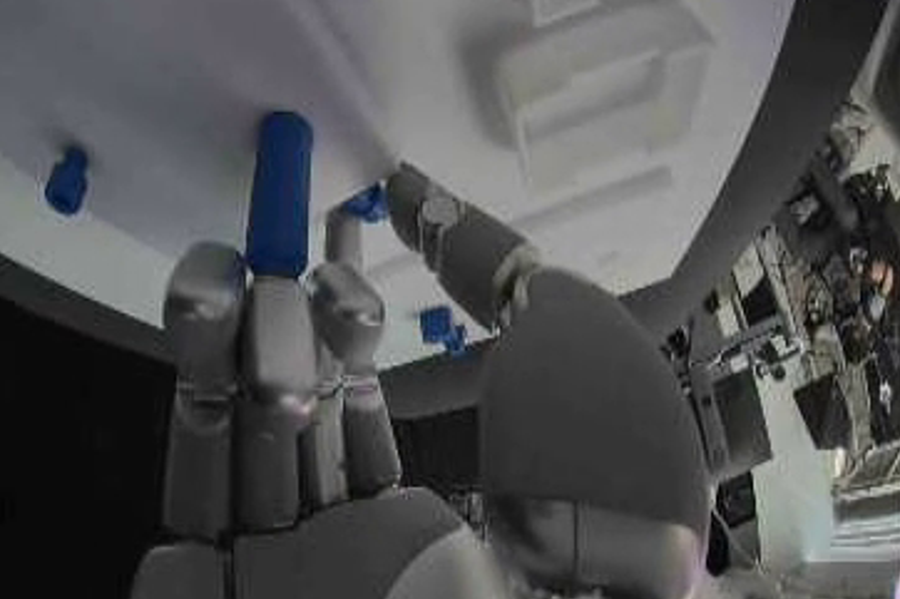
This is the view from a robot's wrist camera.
The length of the blue peg is what?
=> roughly 4.2 centimeters
What depth would a depth sensor at the camera report for the blue peg?
=> roughly 8.1 centimeters
